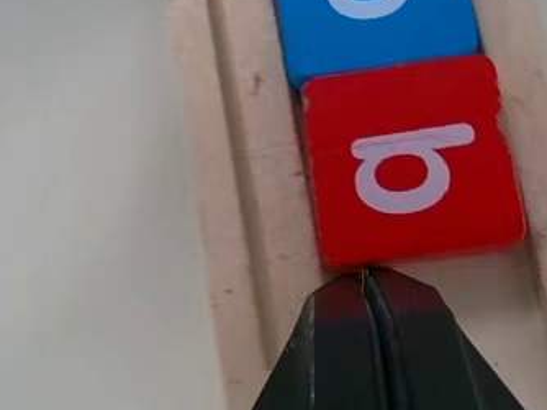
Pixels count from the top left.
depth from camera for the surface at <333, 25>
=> The camera is separated from the surface at <333, 25> by 0.110 m.
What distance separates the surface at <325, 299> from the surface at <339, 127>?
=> As the crow flies, the surface at <325, 299> to the surface at <339, 127> is 0.030 m.
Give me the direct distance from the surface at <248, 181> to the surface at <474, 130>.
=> distance from the surface at <248, 181> to the surface at <474, 130> is roughly 0.037 m
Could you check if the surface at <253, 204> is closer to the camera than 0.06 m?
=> No
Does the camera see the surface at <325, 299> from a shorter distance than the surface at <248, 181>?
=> Yes
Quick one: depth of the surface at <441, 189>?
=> The distance from the camera to the surface at <441, 189> is 0.097 m.
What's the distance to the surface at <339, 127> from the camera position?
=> Measured from the camera, the surface at <339, 127> is 0.103 m away.
